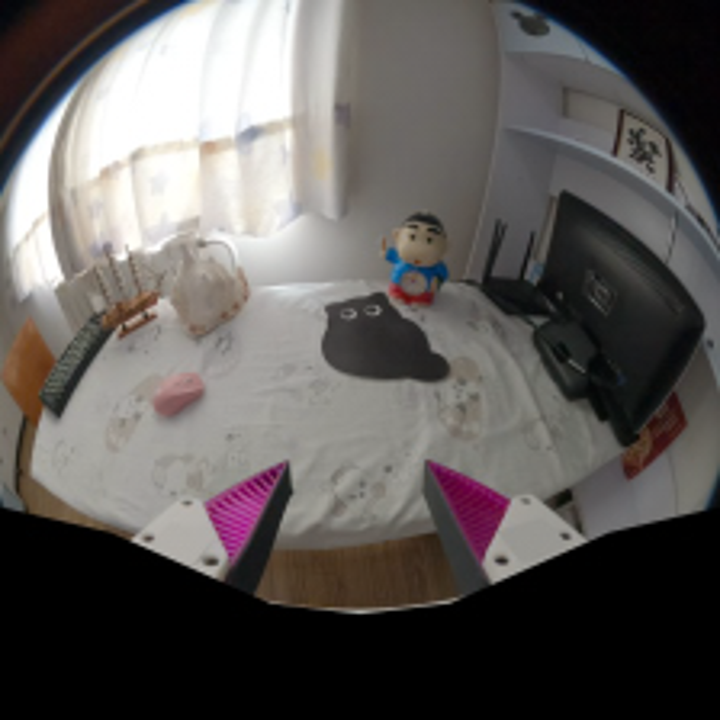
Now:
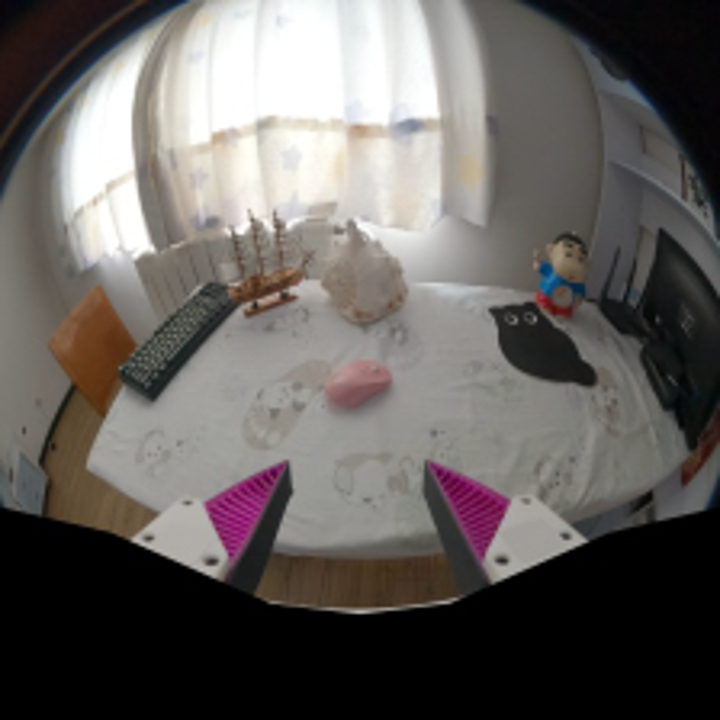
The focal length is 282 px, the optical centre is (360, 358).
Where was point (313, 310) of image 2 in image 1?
[164, 327]
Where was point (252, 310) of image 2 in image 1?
[122, 332]
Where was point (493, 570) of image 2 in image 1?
on the gripper
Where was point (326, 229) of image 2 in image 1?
[196, 241]
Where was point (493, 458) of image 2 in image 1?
hidden
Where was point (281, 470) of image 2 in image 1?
on the gripper
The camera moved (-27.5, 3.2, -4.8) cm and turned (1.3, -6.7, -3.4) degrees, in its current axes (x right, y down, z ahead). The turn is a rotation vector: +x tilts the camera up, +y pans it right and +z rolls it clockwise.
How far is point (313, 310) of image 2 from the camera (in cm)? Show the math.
Same point in image 1: (164, 327)
Lens distortion: too large to triangulate
Depth by eye ≈ 62.1 cm
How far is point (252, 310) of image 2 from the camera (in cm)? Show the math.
Same point in image 1: (122, 332)
Lens distortion: too large to triangulate
Depth by eye ≈ 61.0 cm
